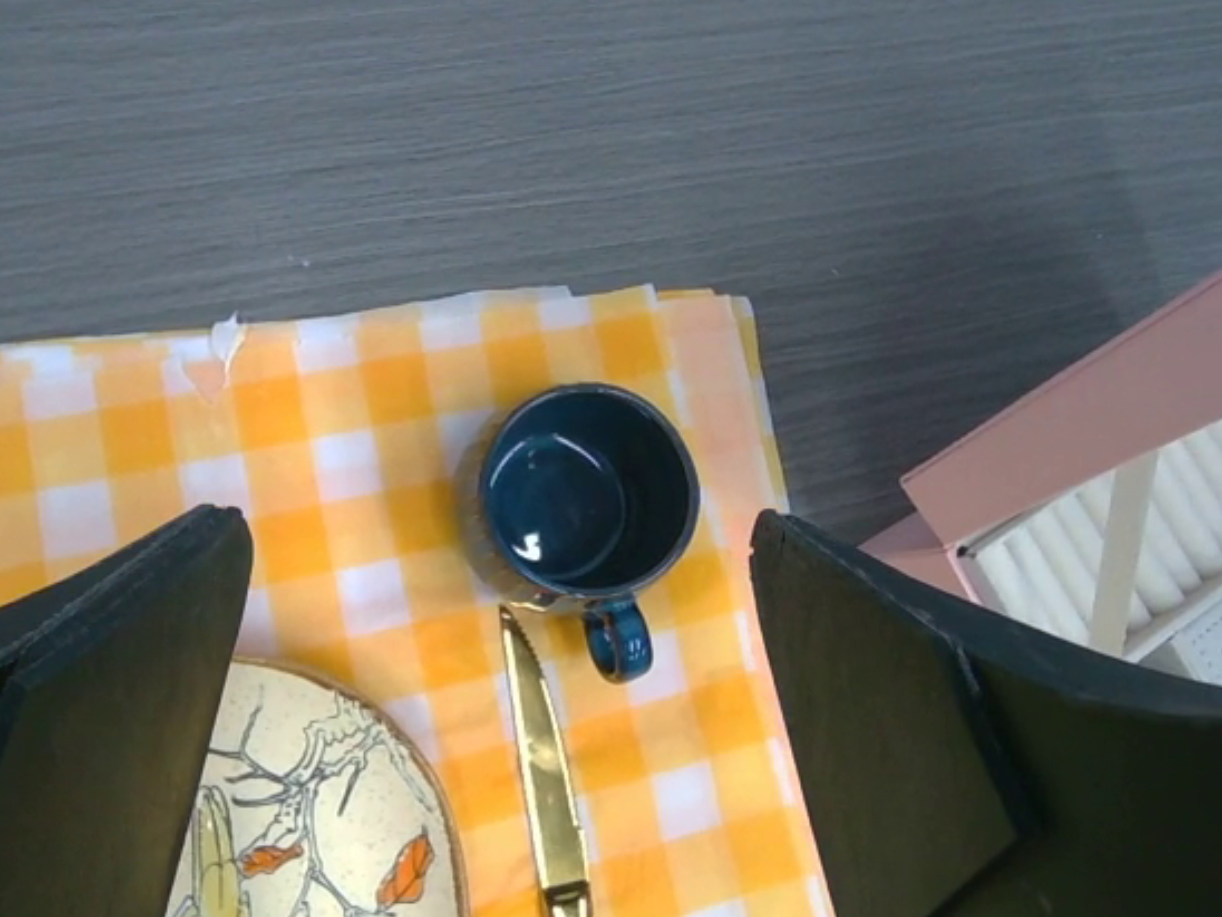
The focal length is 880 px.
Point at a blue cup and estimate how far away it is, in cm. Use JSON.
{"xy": [583, 483], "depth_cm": 35.3}
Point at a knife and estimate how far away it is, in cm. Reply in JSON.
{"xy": [556, 840], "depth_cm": 32.4}
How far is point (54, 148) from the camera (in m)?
0.350
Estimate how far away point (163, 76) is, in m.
0.365
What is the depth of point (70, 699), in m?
0.088
